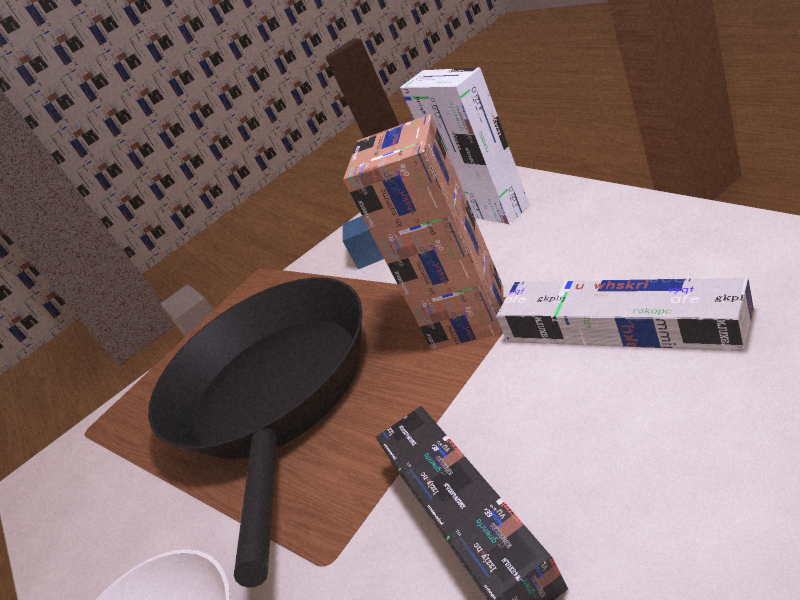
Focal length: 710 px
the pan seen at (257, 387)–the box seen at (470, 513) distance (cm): 34.0
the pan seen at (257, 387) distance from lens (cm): 74.3
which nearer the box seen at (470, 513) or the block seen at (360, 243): box
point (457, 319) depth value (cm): 65.1
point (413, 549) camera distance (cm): 50.9
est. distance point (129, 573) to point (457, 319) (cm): 34.1
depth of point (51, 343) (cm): 329.4
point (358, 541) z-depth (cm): 53.5
